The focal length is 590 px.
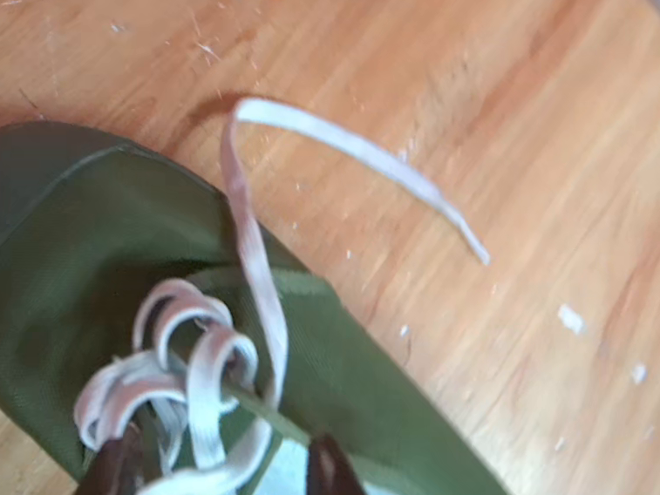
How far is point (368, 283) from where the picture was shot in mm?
264

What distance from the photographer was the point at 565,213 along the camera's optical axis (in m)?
0.295

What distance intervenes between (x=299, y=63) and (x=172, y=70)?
0.059m

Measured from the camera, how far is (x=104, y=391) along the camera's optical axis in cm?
15.9

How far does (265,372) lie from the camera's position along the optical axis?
0.577 feet

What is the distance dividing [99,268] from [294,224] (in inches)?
3.71

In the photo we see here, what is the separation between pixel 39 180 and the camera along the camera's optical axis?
0.190 metres

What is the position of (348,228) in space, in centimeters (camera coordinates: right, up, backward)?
(0.6, 0.9, -26.5)

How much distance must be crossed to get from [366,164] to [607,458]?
14.8 centimetres

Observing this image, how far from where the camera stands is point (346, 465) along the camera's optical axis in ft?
0.311

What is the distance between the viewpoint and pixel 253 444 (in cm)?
16.4

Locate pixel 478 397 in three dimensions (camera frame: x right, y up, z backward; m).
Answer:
(0.057, -0.055, -0.272)

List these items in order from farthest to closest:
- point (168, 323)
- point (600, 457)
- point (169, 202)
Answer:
point (600, 457)
point (169, 202)
point (168, 323)

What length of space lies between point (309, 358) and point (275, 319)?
0.022 meters

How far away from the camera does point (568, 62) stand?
0.306 m

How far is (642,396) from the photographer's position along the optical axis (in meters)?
0.294

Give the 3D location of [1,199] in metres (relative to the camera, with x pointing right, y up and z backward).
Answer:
(-0.114, 0.015, -0.187)

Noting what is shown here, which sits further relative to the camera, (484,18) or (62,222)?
(484,18)

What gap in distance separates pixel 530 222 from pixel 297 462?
0.146m

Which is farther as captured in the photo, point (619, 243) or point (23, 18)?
point (619, 243)

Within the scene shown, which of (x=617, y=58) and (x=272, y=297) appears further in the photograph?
(x=617, y=58)

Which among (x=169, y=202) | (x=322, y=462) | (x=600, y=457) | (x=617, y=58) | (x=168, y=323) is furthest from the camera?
(x=617, y=58)

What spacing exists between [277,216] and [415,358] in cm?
7.8
